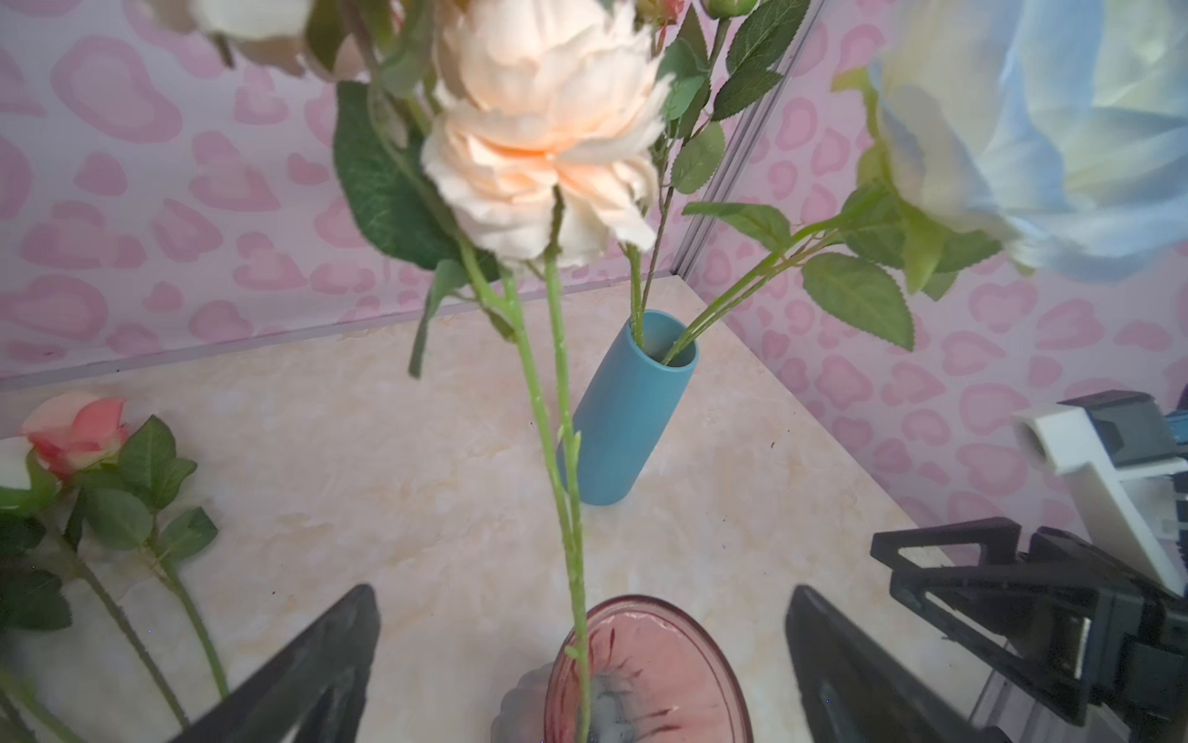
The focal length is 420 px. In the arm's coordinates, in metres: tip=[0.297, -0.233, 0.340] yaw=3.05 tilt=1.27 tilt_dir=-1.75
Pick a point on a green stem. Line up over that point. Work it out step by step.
Green stem: pixel (117, 617)
Going straight down, the gripper lands: below the image
Gap right in the image ~ -0.271 m
Gap up in the image ~ 0.075 m
Image right, in the arm's axes = (cos(yaw), sin(yaw)) = (cos(3.05), sin(3.05)) = (-0.996, 0.091)
Image up, in the arm's axes = (-sin(yaw), cos(yaw)) = (-0.091, -0.996)
Move = gap right * image right + gap up * image up = -0.271 * (-0.996, 0.091) + 0.075 * (-0.091, -0.996) = (0.263, -0.099) m
Goal = tip + move = (0.297, -0.233) + (0.263, -0.099) = (0.560, -0.332) m
Length of the move = sqrt(0.263**2 + (-0.099)**2) = 0.281 m
Already lined up (within 0.02 m)? 0.281 >= 0.02, so no
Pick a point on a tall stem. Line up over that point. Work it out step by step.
Tall stem: pixel (171, 581)
Going straight down, the gripper lands: below the image
Gap right in the image ~ -0.250 m
Gap up in the image ~ 0.101 m
Image right, in the arm's axes = (cos(yaw), sin(yaw)) = (cos(3.05), sin(3.05)) = (-0.996, 0.091)
Image up, in the arm's axes = (-sin(yaw), cos(yaw)) = (-0.091, -0.996)
Move = gap right * image right + gap up * image up = -0.250 * (-0.996, 0.091) + 0.101 * (-0.091, -0.996) = (0.240, -0.123) m
Goal = tip + move = (0.297, -0.233) + (0.240, -0.123) = (0.537, -0.356) m
Length of the move = sqrt(0.240**2 + (-0.123)**2) = 0.270 m
Already lined up (within 0.02 m)? 0.270 >= 0.02, so no
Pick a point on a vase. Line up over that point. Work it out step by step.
Vase: pixel (637, 388)
Going straight down, the gripper lands: below the image
Gap right in the image ~ 0.095 m
Gap up in the image ~ 0.215 m
Image right, in the arm's axes = (cos(yaw), sin(yaw)) = (cos(3.05), sin(3.05)) = (-0.996, 0.091)
Image up, in the arm's axes = (-sin(yaw), cos(yaw)) = (-0.091, -0.996)
Move = gap right * image right + gap up * image up = 0.095 * (-0.996, 0.091) + 0.215 * (-0.091, -0.996) = (-0.114, -0.205) m
Goal = tip + move = (0.297, -0.233) + (-0.114, -0.205) = (0.183, -0.438) m
Length of the move = sqrt((-0.114)**2 + (-0.205)**2) = 0.235 m
Already lined up (within 0.02 m)? 0.235 >= 0.02, so no
